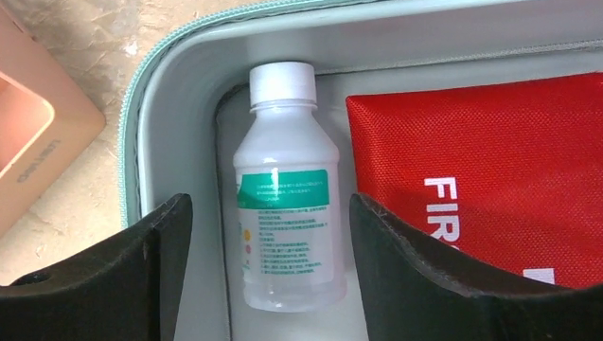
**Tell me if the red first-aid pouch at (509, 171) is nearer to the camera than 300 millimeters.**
Yes

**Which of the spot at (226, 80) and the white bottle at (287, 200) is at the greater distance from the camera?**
The spot at (226, 80)

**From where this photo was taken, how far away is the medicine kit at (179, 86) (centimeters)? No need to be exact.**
15 centimeters

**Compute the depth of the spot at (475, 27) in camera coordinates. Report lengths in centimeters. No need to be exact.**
15 centimeters

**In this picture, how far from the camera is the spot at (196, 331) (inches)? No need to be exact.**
6 inches

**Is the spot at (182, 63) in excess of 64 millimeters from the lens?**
Yes

